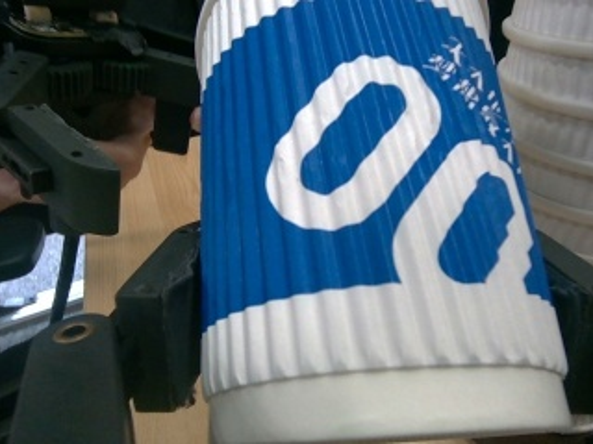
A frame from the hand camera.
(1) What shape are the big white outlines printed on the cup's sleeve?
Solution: They are slanted, elongated rounded loops.
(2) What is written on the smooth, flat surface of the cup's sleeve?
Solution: The sleeve is ribbed, not smooth.
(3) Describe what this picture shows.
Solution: A blue and white ribbed paper cup is held between black gripper parts, with more white cups at the right and a light wooden surface behind.
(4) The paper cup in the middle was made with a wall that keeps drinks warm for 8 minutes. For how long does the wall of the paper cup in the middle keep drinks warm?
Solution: 8 minutes
(5) What is the distance between the camera and the spot at (469, 241) in centimeters? Roughly is fine. Answer in JSON.
Solution: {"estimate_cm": 6}
